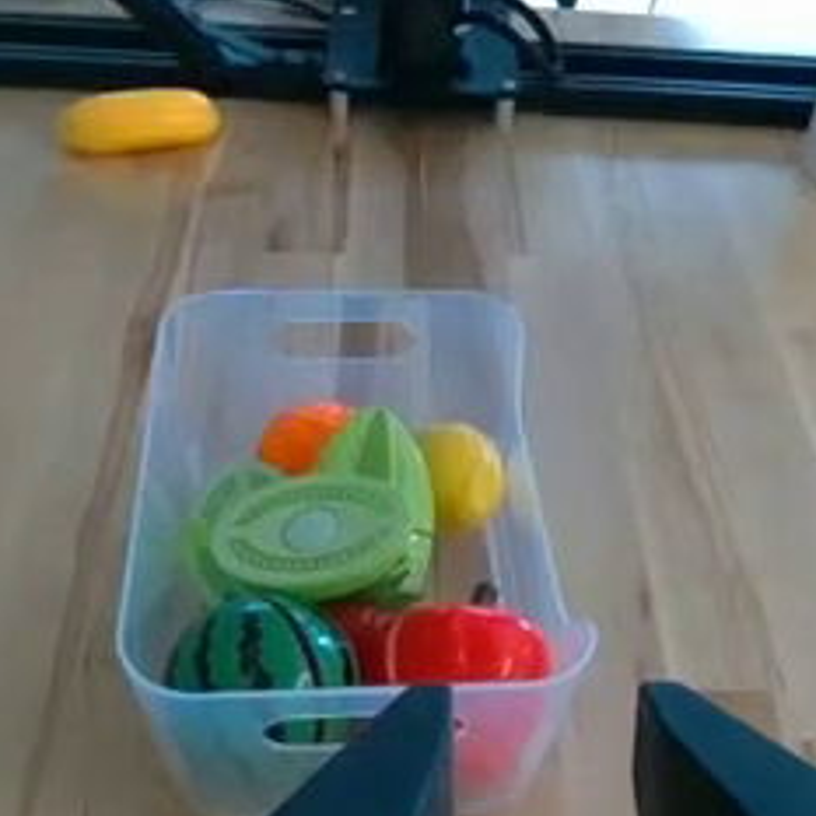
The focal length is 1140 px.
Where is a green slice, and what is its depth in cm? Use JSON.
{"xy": [309, 537], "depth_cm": 37.9}
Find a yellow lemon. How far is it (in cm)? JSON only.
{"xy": [457, 450], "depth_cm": 40.5}
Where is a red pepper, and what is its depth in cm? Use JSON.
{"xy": [457, 642], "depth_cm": 35.1}
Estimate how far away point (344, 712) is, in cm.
31.8
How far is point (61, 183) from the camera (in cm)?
62.8
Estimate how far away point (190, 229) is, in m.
0.61
